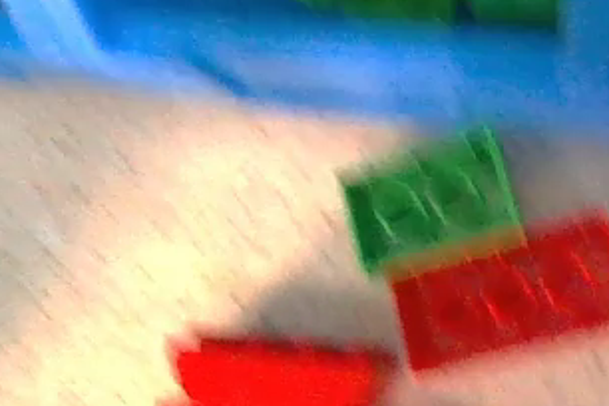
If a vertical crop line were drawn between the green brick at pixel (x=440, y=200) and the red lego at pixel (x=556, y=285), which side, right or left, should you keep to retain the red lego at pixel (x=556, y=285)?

Right.

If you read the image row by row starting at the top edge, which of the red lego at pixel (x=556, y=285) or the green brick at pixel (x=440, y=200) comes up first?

The green brick.

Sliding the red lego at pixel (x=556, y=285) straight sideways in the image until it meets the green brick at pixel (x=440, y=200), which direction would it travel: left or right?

Left.

